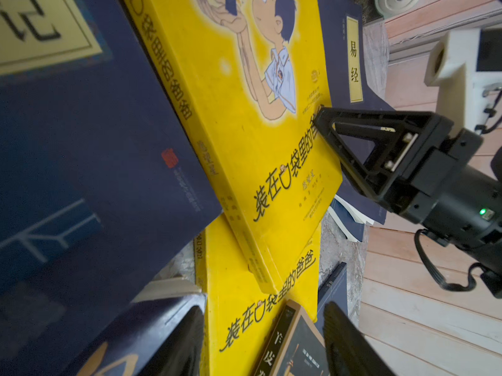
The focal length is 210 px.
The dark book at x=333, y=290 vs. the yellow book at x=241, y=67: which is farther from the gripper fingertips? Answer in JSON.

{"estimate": "dark book"}

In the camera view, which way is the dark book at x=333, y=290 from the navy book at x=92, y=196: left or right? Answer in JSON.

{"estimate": "right"}

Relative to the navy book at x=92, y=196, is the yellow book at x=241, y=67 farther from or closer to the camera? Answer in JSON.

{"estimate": "farther"}

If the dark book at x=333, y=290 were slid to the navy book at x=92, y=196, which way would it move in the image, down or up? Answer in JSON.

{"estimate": "up"}

